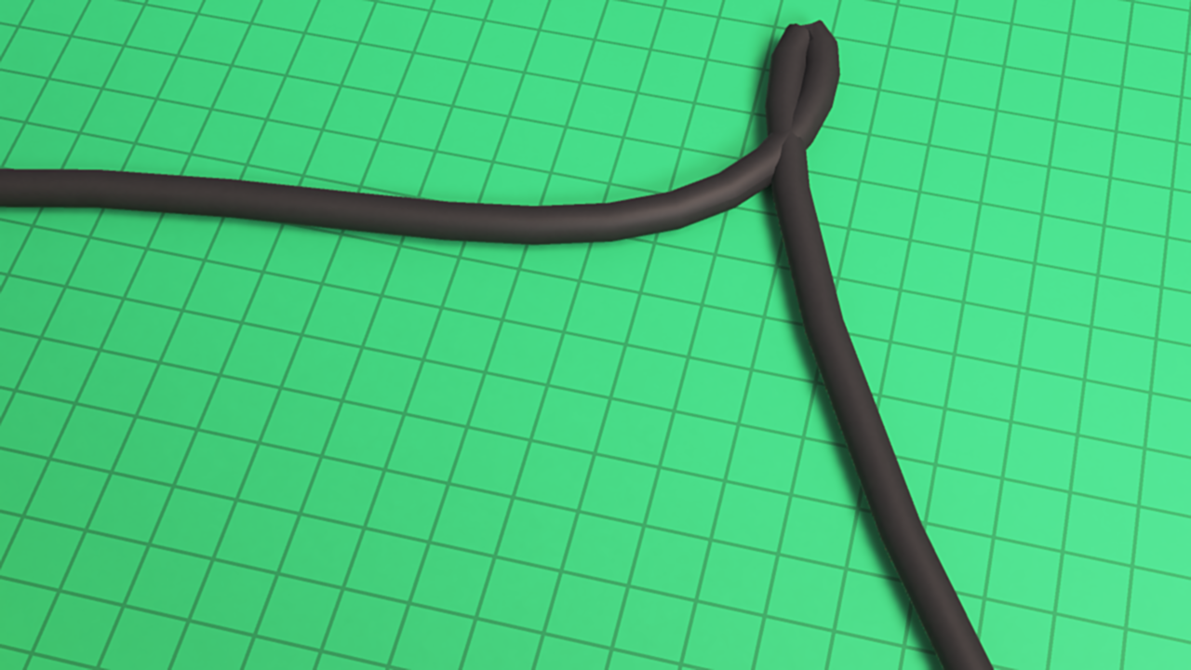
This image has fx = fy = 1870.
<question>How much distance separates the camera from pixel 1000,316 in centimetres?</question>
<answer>I'd estimate 27.7 cm.</answer>
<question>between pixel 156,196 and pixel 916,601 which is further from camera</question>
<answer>Pixel 156,196 is the farther one.</answer>
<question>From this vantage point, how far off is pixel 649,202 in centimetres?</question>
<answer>28.2 cm.</answer>
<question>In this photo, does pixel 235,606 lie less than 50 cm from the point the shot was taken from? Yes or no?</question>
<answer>Yes</answer>
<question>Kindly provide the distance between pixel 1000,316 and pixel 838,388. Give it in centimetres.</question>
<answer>Estimated: 3.0 cm.</answer>
